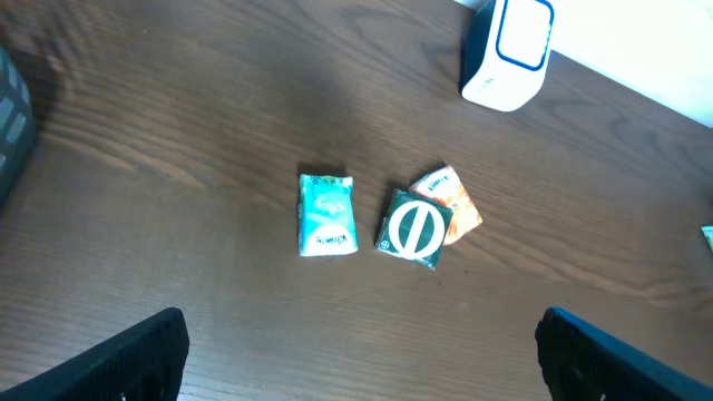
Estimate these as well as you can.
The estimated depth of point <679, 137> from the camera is 61.7 centimeters.
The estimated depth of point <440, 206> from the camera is 36.4 centimeters.
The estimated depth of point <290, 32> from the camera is 39.8 centimeters.
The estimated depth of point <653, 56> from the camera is 53.5 centimeters.
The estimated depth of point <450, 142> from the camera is 44.2 centimeters.
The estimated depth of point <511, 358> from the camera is 40.6 centimeters.
